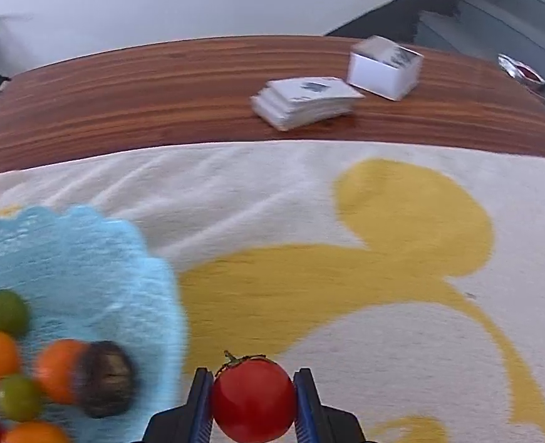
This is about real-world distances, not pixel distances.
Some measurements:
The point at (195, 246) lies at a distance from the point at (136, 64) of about 41 centimetres.
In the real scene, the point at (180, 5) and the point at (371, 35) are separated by 94 centimetres, point to point.
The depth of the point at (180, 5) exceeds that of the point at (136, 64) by 103 centimetres.
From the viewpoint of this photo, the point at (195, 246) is 28 centimetres away.
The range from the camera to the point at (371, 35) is 177 centimetres.
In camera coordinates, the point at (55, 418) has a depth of 17 centimetres.
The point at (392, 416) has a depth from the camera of 20 centimetres.
